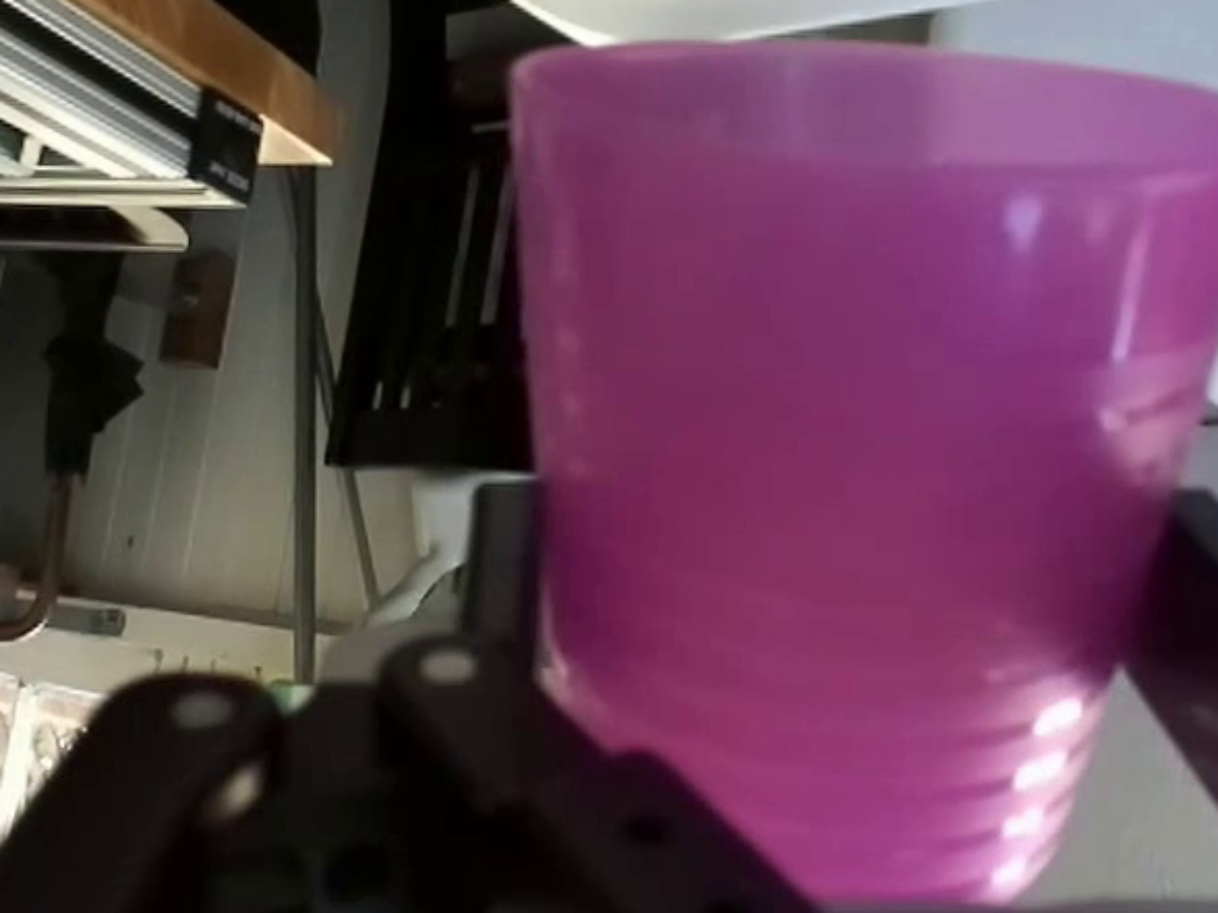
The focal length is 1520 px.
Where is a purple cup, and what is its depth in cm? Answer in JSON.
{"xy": [877, 369], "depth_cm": 12.5}
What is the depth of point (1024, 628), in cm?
13.8
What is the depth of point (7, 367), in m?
2.008
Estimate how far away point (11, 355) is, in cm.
200.5
